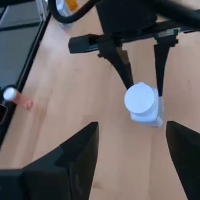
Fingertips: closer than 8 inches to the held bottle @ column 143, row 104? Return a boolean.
true

